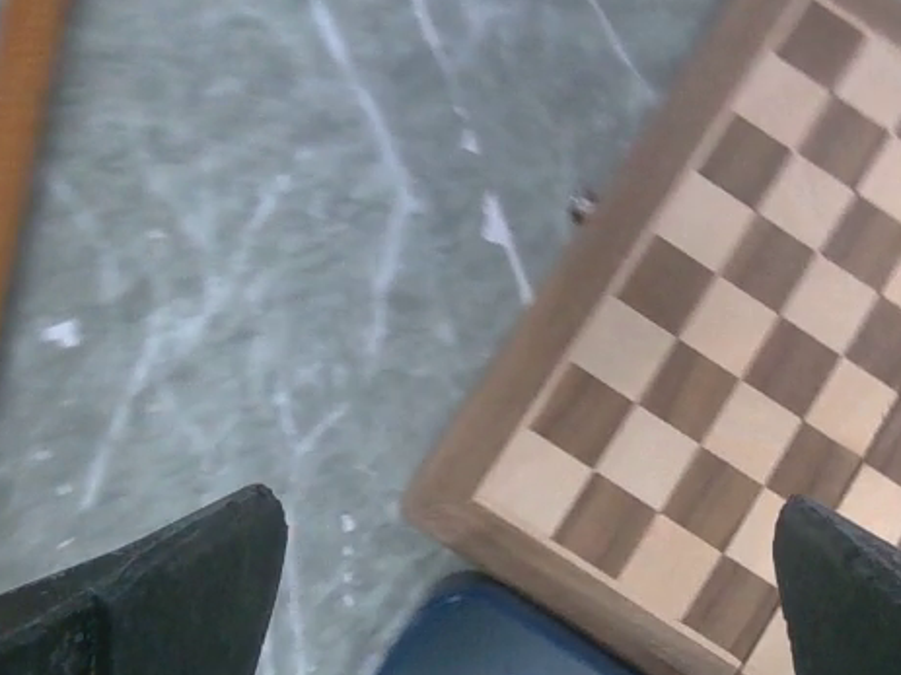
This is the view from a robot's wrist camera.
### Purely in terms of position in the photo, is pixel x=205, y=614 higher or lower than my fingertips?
Lower

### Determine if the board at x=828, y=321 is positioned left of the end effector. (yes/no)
No

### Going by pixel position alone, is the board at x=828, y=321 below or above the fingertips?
Above

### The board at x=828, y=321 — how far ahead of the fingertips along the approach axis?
Roughly 15.9 centimeters

